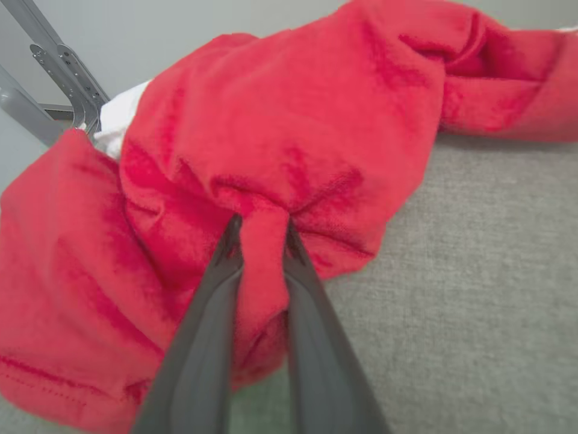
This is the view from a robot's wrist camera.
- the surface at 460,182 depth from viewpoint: 0.115 m
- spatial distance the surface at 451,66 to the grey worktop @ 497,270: 0.078 m
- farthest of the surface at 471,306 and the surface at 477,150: the surface at 477,150
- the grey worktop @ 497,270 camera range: 0.098 m
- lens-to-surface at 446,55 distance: 0.119 m
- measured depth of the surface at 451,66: 0.119 m
